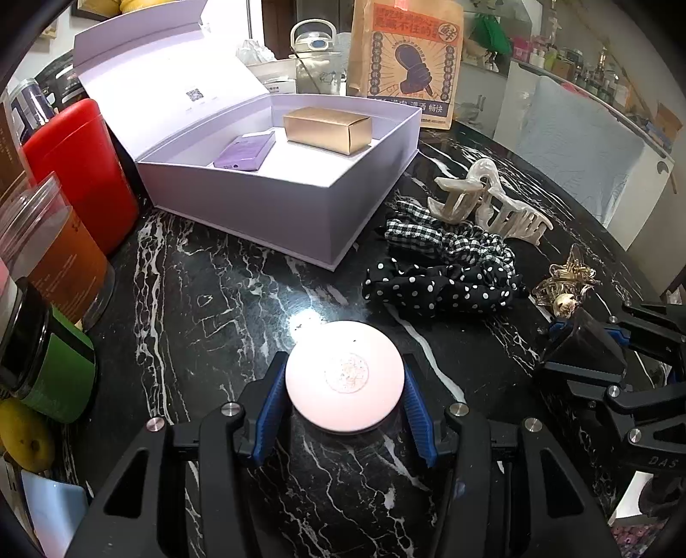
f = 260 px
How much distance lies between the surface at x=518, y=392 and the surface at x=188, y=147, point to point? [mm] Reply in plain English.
The vector from the surface at x=518, y=392 to the surface at x=188, y=147 has a length of 364 mm.
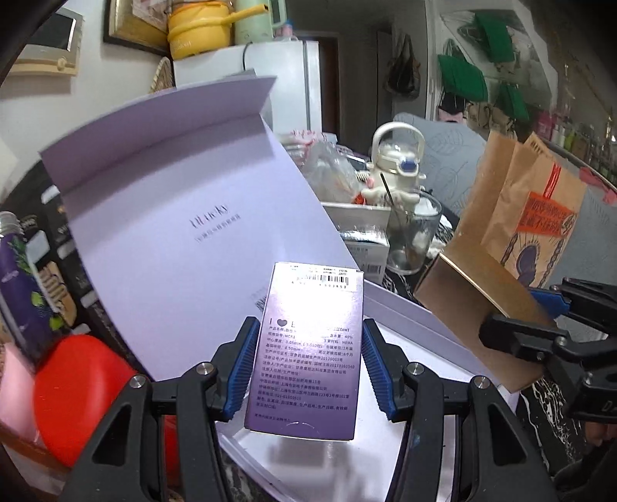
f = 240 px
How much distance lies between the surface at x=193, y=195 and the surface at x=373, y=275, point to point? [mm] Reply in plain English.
The vector from the surface at x=193, y=195 to the surface at x=373, y=275 has a length of 248 mm.
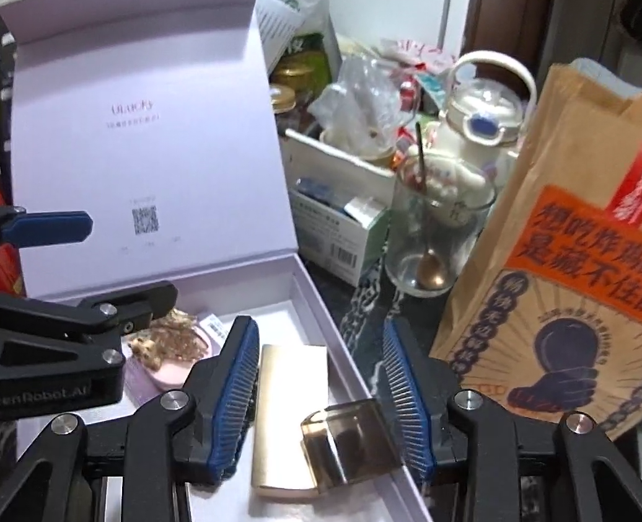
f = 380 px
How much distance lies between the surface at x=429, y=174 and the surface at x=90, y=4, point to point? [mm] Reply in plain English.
The vector from the surface at x=429, y=174 to the surface at x=90, y=4 has a length of 335 mm.
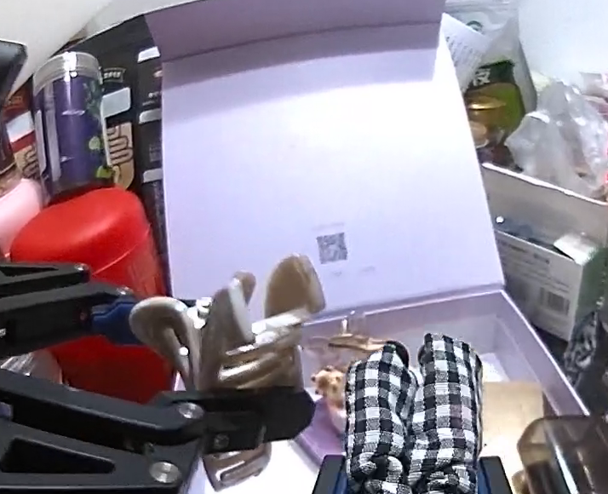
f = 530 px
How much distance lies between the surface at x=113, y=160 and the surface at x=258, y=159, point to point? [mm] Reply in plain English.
The vector from the surface at x=113, y=160 to the surface at x=258, y=159 has a length of 139 mm.
